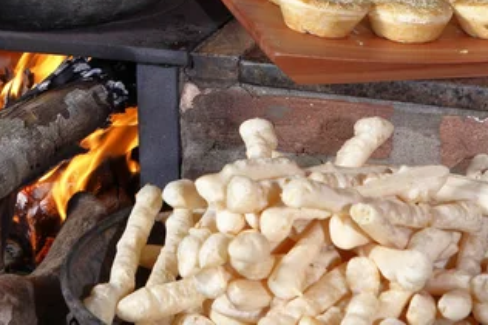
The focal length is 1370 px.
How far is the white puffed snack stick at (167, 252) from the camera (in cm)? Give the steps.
Opposite edges: (184, 208), (160, 284)
True span ≈ 11.9 cm
Span in the image = √((184 − 160)² + (284 − 208)²) = 80 px
Distance from the camera = focal length × true span / span in the image = 1370 × 11.9 / 80 = 203.8 cm
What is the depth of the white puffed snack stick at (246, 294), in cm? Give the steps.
Opposite edges: (225, 292), (271, 297)
True span ≈ 6.3 cm
Span in the image = √((271 − 225)² + (297 − 292)²) = 46 px
Distance from the camera = focal length × true span / span in the image = 1370 × 6.3 / 46 = 187.6 cm
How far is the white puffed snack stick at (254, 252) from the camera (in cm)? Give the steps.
Opposite edges: (251, 229), (251, 280)
True span ≈ 6.7 cm
Span in the image = 280 − 229 = 51 px
Distance from the camera = focal length × true span / span in the image = 1370 × 6.7 / 51 = 180.0 cm
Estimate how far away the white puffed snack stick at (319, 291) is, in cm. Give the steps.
Opposite edges: (290, 312), (345, 269)
True span ≈ 9.4 cm
Span in the image = √((345 − 290)² + (312 − 269)²) = 70 px
Distance from the camera = focal length × true span / span in the image = 1370 × 9.4 / 70 = 184.0 cm
